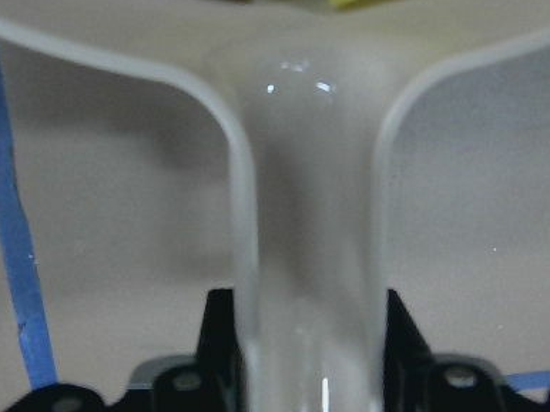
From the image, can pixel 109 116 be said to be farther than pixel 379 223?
Yes

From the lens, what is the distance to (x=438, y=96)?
0.21m

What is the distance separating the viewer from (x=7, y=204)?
202mm

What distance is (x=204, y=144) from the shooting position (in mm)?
205

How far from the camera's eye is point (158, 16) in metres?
0.16

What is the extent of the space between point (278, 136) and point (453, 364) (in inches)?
2.43

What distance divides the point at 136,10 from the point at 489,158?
12.9 centimetres

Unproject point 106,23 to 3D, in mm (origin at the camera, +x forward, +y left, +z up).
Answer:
(144, 37, 40)

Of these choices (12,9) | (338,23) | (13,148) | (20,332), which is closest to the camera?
(12,9)

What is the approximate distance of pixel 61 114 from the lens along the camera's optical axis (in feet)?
0.63

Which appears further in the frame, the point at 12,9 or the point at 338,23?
the point at 338,23

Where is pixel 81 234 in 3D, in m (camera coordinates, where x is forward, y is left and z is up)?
(0.210, 0.062, -0.009)

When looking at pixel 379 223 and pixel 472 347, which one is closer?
pixel 379 223

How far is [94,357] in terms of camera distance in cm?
22.9

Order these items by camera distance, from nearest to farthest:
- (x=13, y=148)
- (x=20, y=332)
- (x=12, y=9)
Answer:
(x=12, y=9) → (x=13, y=148) → (x=20, y=332)

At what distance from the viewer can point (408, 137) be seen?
8.52 inches

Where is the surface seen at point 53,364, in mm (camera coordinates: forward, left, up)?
(228, 77, -55)

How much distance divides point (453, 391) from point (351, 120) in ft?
0.21

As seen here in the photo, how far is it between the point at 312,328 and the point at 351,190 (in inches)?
1.26

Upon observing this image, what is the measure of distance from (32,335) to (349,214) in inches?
5.18

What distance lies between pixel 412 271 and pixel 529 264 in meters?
0.04

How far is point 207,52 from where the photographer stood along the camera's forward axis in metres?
0.14

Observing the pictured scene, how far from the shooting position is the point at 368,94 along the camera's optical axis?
0.14 metres
